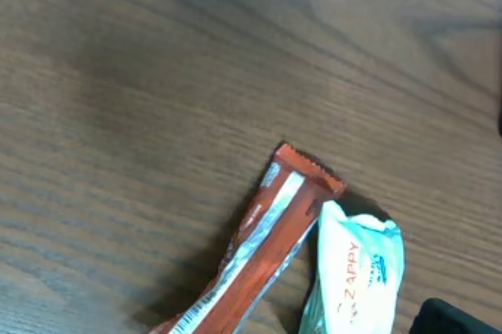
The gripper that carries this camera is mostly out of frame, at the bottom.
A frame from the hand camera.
Measured sideways from the fingers, the position of the packet at pixel [347, 323] is 3.6 in right.
The packet at pixel [347, 323] lies ahead of the gripper tips, along the gripper axis, by 5.0 in.
